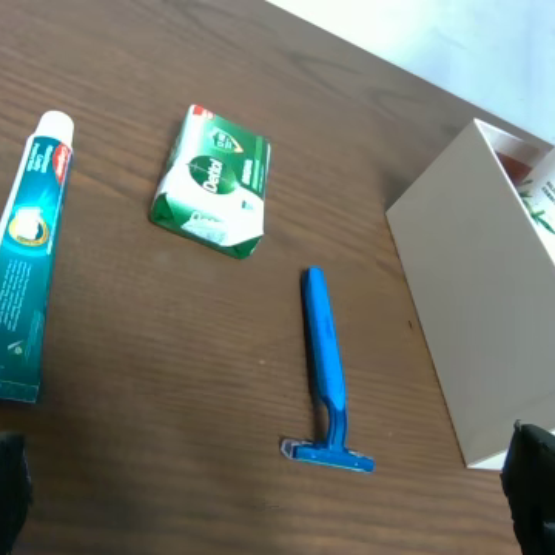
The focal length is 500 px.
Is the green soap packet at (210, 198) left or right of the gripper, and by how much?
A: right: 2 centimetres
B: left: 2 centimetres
B
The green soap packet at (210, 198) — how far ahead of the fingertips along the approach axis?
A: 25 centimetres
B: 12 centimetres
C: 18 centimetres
C
